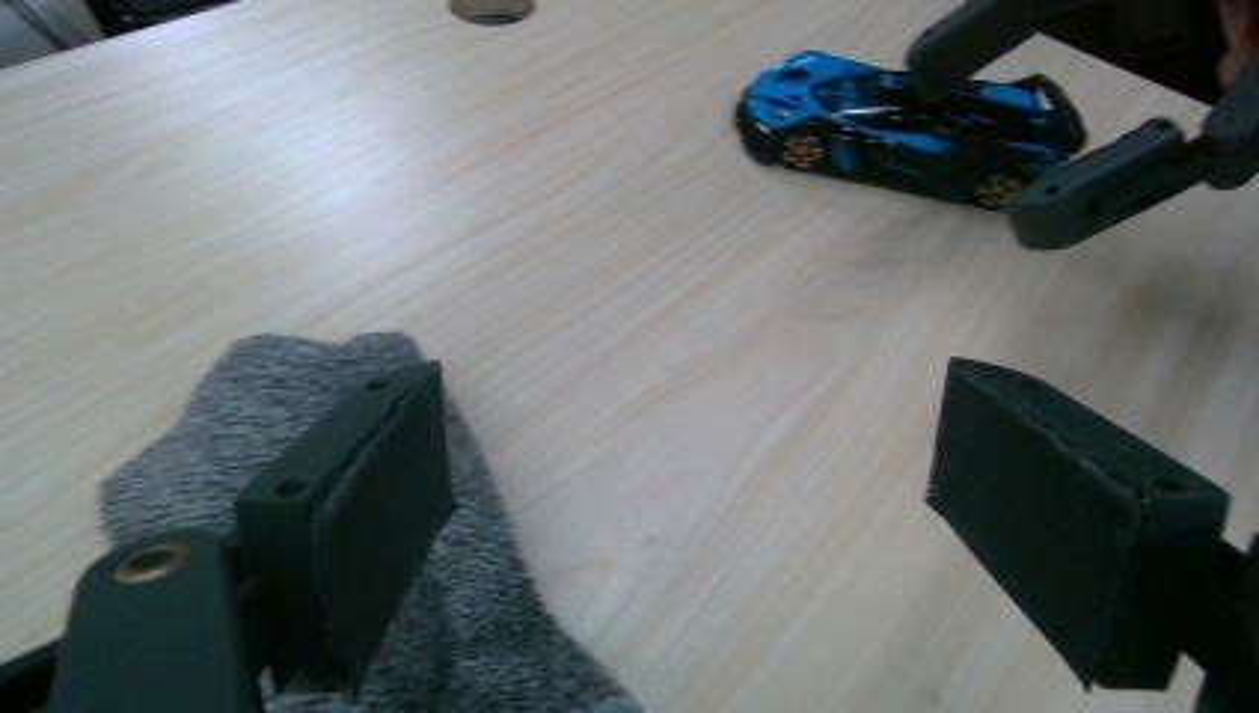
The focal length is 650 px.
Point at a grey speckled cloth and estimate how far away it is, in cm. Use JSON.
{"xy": [479, 655], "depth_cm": 14.6}
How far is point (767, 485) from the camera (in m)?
0.204
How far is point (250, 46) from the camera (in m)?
0.324
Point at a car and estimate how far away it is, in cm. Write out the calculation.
Location: (832, 117)
Opposite edges: (737, 112), (1076, 149)
Size in pixels = √((1076 - 737)² + (149 - 112)²) = 341 px
True size ≈ 15.0 cm
Distance from the camera = focal length · true size / size in pixels = 650 · 15.0 / 341 = 28.6 cm
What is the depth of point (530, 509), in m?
0.194
